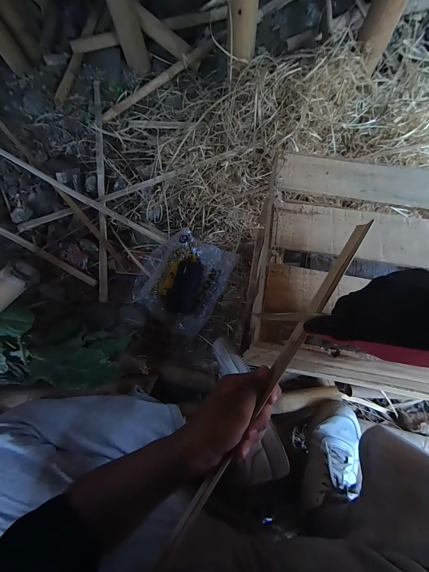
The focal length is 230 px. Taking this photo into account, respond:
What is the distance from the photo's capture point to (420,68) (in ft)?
2.547

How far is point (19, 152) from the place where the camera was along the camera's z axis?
2.815 ft

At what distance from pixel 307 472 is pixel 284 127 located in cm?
93.1

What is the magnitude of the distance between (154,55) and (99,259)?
96.0 cm

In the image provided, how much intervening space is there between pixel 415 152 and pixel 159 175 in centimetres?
80.7

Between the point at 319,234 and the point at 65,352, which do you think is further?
the point at 65,352

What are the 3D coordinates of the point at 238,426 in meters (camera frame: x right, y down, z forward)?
(0.026, 0.154, 0.254)

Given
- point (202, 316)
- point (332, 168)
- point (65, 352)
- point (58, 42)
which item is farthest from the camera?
point (58, 42)

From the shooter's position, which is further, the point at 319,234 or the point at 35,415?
the point at 35,415

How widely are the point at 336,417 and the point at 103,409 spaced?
0.487 m

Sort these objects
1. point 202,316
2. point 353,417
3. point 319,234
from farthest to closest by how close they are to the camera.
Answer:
point 202,316, point 353,417, point 319,234

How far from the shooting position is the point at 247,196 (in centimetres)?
77.3

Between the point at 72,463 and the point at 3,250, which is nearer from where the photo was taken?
the point at 72,463

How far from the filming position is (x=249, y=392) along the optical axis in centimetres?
27.6

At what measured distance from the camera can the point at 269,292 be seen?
328 mm

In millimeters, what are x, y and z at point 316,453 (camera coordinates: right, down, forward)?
(212, 347, 481)

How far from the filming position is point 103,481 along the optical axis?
0.304 meters

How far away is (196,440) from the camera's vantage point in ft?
0.832

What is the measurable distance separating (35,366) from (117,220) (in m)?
0.493

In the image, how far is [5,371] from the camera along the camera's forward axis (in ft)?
1.796

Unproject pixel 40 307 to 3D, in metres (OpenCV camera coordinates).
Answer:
(-0.536, 0.068, 0.717)

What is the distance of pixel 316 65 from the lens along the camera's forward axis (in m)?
0.721

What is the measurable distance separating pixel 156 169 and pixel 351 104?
27.19 inches
